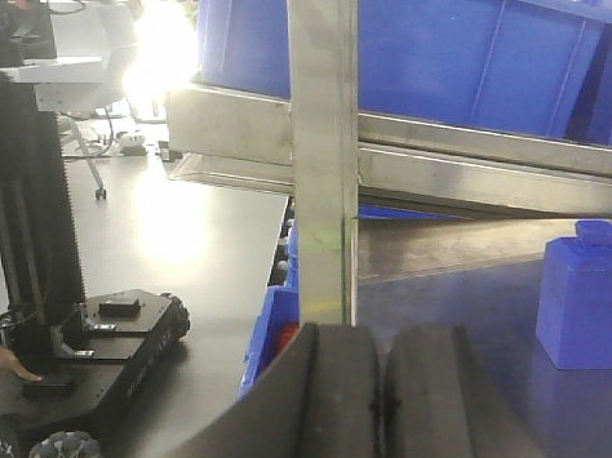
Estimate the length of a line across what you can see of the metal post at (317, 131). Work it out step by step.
Real span ~ 6.1 cm
Opposite edges: (293, 131), (357, 131)
Apparent span = 357 - 293 = 64 px
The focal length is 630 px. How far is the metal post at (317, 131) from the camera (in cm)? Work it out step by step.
Distance from the camera = focal length * real span / apparent span = 630 * 6.1 / 64 = 60.0 cm
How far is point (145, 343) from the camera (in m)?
1.66
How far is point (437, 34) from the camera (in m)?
0.71
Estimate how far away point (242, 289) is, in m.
2.26
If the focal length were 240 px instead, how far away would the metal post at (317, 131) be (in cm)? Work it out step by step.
Distance from the camera = focal length * real span / apparent span = 240 * 6.1 / 64 = 22.9 cm
